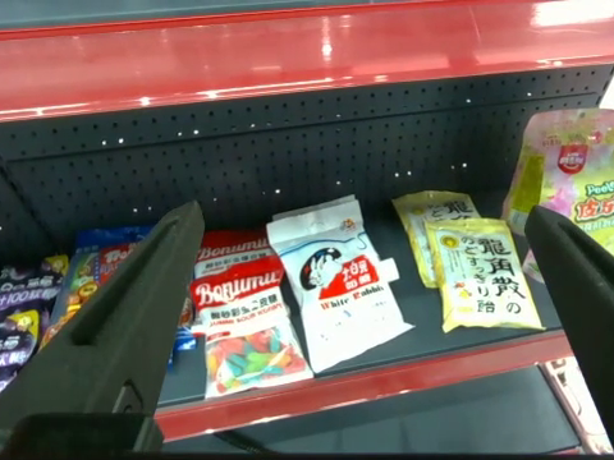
Question: Of point (76, 145) and point (580, 244), is the latter farther from the camera? (Y/N)
Answer: N

Question: Of point (454, 335) and point (535, 372), is the latter farther from the camera? (Y/N)
Answer: Y

Question: Of point (106, 377) and point (470, 298), is the latter farther from the camera? (Y/N)
Answer: Y

Question: So how far away from us is point (328, 242) in this picture?
Answer: 0.596 meters

Question: Say how far point (106, 377) is from point (535, 372).
Answer: 1.022 meters

Question: In the actual world, point (454, 335) is how far from point (76, 145)?
Answer: 0.561 meters

